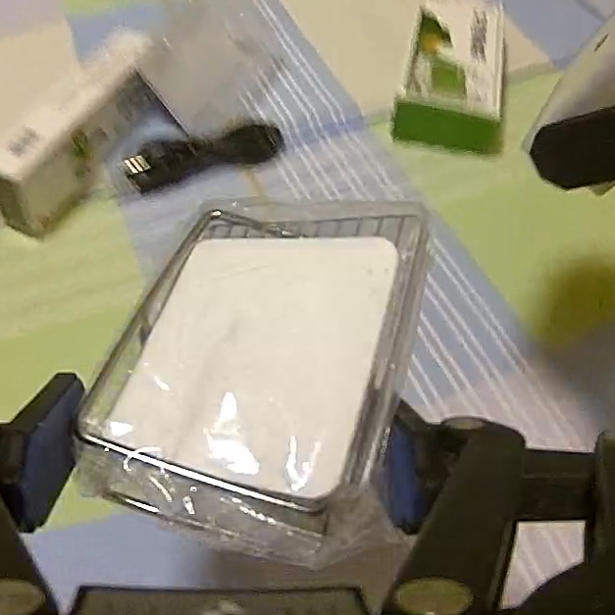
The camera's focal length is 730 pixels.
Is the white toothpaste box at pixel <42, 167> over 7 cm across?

No.

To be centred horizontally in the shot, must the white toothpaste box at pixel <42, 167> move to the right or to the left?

right

